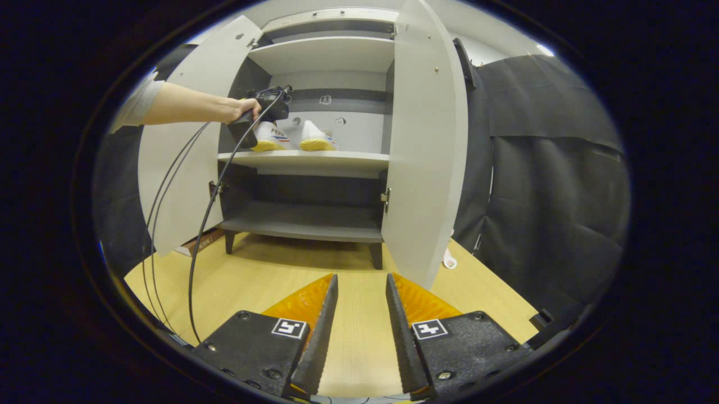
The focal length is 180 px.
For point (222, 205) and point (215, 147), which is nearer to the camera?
point (215, 147)

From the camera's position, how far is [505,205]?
680 millimetres

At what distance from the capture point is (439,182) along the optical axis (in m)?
0.152

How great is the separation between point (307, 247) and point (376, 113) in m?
0.544

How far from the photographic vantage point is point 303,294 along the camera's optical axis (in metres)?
0.105

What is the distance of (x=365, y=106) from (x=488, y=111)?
0.709 meters

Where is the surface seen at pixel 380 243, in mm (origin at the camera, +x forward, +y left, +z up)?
(423, -47, -100)

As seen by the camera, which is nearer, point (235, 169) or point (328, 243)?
point (235, 169)

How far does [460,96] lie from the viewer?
0.104m

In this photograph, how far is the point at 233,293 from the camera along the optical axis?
264 mm

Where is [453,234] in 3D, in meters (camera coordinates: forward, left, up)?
(0.878, -0.508, -0.174)

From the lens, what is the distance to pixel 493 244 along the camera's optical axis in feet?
2.523

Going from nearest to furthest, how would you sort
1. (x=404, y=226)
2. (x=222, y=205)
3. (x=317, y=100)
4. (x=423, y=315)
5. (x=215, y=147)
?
(x=423, y=315) → (x=404, y=226) → (x=215, y=147) → (x=222, y=205) → (x=317, y=100)

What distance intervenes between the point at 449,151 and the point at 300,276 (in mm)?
400

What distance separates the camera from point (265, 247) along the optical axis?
1.533 feet

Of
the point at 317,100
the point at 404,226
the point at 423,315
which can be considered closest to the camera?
the point at 423,315

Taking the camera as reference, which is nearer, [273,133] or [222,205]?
[273,133]

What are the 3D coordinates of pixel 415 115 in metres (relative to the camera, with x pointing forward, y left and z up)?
(0.197, -0.071, 0.133)

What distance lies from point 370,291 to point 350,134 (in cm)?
52.8

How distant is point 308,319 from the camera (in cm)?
7.7

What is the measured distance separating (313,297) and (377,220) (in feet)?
1.257

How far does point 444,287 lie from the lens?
13.98 inches

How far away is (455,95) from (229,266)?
553 millimetres
